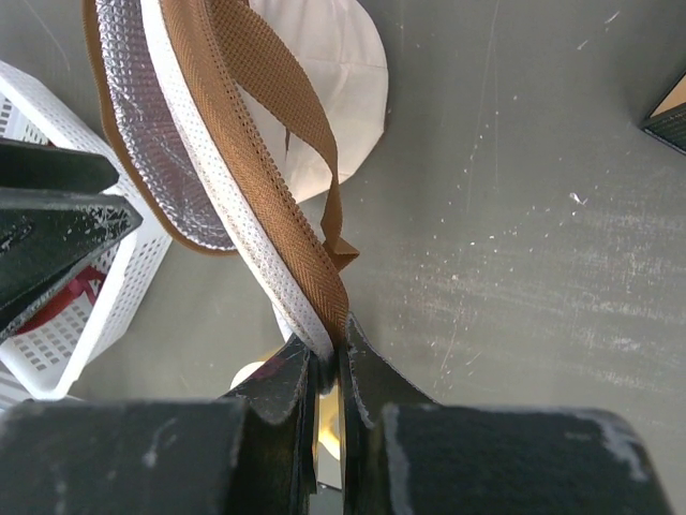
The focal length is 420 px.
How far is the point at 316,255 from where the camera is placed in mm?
98

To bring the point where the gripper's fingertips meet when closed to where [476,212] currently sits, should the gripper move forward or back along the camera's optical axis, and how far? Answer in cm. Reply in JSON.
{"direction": "forward", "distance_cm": 18.9}

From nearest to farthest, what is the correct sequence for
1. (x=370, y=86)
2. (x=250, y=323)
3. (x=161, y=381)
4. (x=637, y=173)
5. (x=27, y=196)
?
(x=27, y=196) < (x=637, y=173) < (x=370, y=86) < (x=250, y=323) < (x=161, y=381)

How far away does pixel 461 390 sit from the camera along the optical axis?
0.368 m

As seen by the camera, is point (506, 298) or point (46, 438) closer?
point (46, 438)

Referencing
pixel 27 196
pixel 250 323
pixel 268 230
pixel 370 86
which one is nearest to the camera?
pixel 268 230

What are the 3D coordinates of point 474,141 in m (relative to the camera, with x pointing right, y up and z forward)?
(0.104, 0.095, 0.330)

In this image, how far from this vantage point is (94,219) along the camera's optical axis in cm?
15.8

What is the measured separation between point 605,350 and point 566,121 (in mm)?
175

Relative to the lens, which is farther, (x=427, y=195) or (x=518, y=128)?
(x=427, y=195)

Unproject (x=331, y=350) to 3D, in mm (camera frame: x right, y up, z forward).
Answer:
(-3, -23, 110)

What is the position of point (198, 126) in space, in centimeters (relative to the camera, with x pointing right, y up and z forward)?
(-3.0, 2.9, 8.9)

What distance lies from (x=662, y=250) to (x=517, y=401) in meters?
0.159

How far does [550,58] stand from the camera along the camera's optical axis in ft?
0.987

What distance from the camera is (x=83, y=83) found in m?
0.480

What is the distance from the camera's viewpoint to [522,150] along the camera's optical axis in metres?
0.318

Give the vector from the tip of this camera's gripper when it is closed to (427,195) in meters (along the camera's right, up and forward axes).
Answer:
(0.074, 0.075, 0.202)

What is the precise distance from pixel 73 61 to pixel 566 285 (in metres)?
0.569

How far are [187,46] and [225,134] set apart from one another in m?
0.024

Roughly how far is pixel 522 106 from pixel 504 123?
1.7 centimetres

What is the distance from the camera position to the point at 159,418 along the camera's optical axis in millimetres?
33

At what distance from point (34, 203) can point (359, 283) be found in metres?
0.277

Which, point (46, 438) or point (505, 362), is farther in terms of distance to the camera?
point (505, 362)

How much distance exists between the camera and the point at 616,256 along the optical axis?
0.305 meters

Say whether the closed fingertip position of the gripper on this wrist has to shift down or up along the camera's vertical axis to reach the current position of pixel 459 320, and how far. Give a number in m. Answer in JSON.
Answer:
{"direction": "down", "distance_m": 0.030}

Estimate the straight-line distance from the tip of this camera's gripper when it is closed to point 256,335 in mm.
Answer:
314

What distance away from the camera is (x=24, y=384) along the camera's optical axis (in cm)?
44.1
